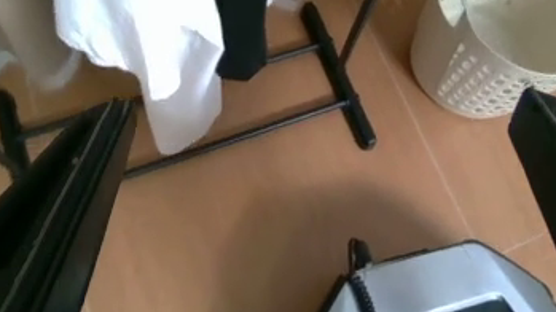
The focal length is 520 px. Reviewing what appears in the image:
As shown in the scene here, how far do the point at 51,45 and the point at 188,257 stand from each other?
587 mm

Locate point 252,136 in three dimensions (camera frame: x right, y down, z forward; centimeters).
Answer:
(-5.7, -4.7, 121.1)

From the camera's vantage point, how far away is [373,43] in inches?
52.60

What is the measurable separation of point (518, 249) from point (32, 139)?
1159mm

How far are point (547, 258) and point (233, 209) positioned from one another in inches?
28.82

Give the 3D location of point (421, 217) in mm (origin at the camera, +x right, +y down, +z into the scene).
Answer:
(333, 141, 1204)

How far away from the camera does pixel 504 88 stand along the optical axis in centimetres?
105.8

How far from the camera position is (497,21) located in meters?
1.368

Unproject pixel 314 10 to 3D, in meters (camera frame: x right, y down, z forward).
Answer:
(0.096, -0.375, 1.320)

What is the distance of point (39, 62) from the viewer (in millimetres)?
1220

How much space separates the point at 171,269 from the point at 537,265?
0.829 m

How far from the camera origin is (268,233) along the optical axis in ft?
3.827

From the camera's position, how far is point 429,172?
1.238m

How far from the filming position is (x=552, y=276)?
3.894 feet

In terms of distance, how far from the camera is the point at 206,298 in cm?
111.5

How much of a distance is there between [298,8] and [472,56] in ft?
1.651

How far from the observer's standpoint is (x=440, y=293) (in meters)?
0.893

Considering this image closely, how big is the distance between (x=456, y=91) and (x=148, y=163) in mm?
712
